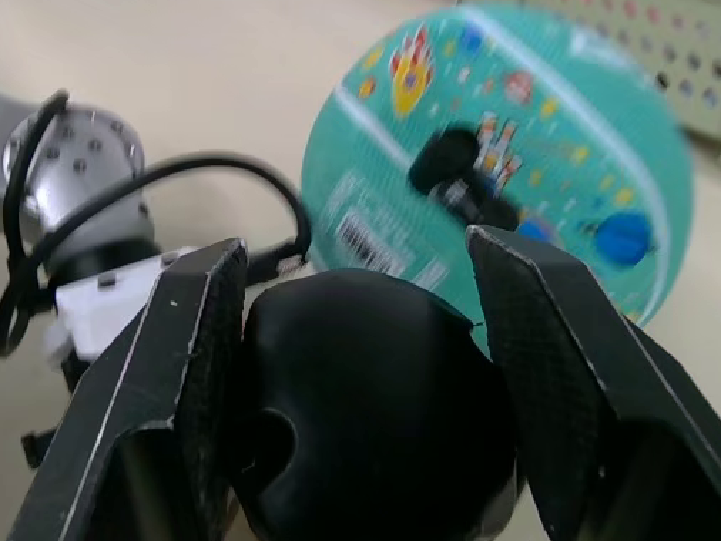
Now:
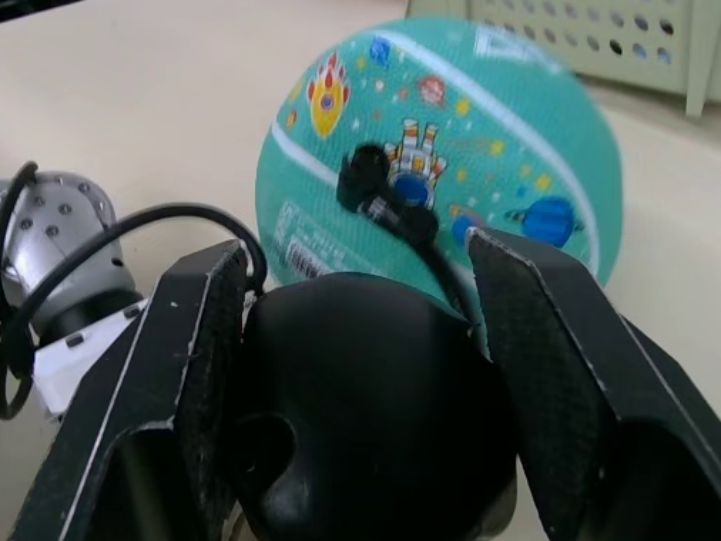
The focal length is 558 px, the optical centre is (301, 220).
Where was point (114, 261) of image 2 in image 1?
[141, 208]
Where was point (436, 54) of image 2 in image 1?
[527, 48]
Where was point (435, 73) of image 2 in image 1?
[525, 67]
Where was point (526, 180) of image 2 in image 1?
[606, 191]
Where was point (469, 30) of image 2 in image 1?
[564, 27]
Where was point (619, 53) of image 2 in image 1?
[664, 88]
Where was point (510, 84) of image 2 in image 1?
[600, 91]
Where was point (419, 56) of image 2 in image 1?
[512, 47]
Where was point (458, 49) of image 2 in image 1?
[553, 44]
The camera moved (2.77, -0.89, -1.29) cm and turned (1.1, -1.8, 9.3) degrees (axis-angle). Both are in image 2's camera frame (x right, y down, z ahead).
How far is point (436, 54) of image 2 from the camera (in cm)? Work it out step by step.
Same point in image 1: (527, 48)
Lens distortion: small
Corrected for the turn = (527, 48) rotated by (-1.1, 1.8, -9.3) degrees = (516, 22)
Parallax in x = 516 - 436 = 80 px
Pixels from centre = 516 - 301 = 215 px
Depth = (focal length * move right - pixels from centre * move ahead) / parallax = (558 * 2.77 - 215 * (-1.29)) / 80 = (1545.66 - (-277.35)) / 80 = 1823.01 / 80 = 22.8 cm
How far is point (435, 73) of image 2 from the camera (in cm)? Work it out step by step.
Same point in image 1: (525, 67)
Lens distortion: small
Corrected for the turn = (525, 67) rotated by (-1.1, 1.8, -9.3) degrees = (517, 41)
Parallax in x = 517 - 435 = 82 px
Pixels from centre = 517 - 301 = 216 px
Depth = (focal length * move right - pixels from centre * move ahead) / parallax = (558 * 2.77 - 216 * (-1.29)) / 82 = (1545.66 - (-278.64)) / 82 = 1824.3 / 82 = 22.2 cm
